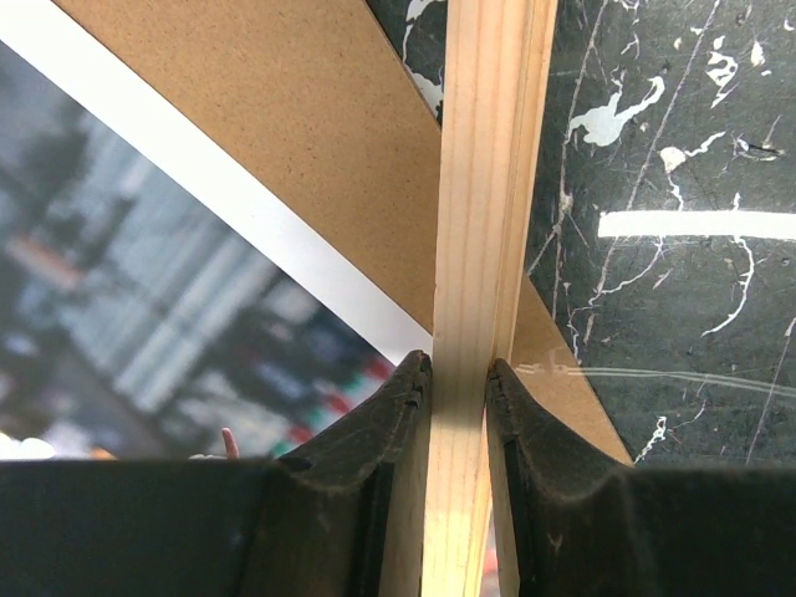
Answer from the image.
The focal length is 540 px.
From the end effector fingertips to the wooden bar located at x=484, y=163 it is 2.4 inches.
